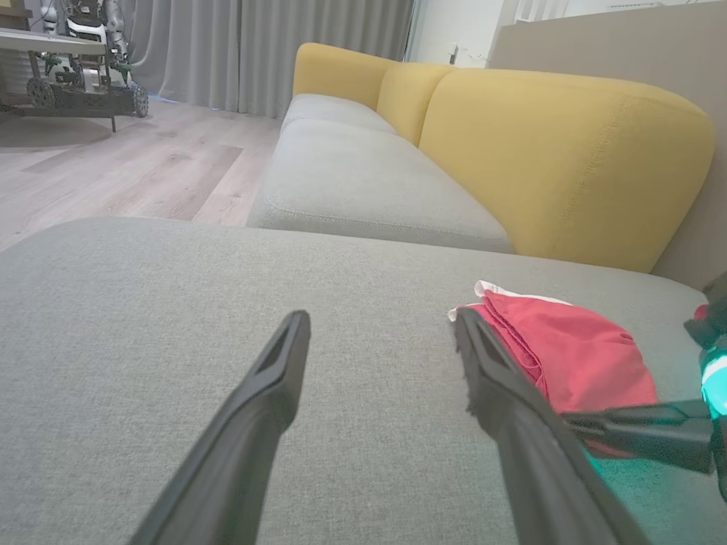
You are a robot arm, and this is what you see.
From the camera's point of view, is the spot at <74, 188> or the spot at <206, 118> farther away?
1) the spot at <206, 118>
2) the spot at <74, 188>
1)
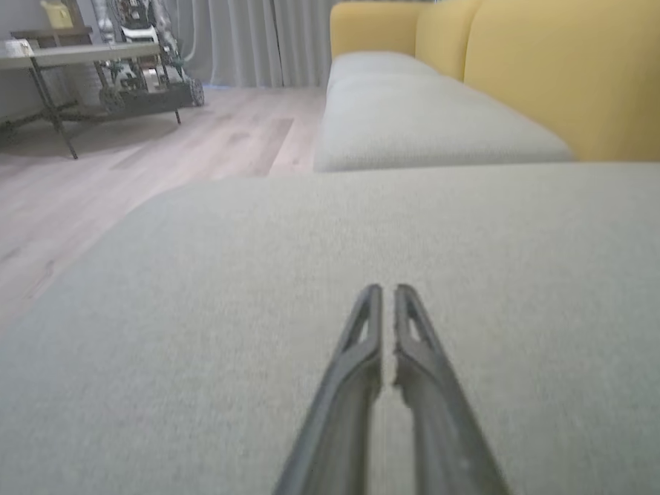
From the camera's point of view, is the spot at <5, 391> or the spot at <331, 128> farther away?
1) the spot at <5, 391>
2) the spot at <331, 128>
2)
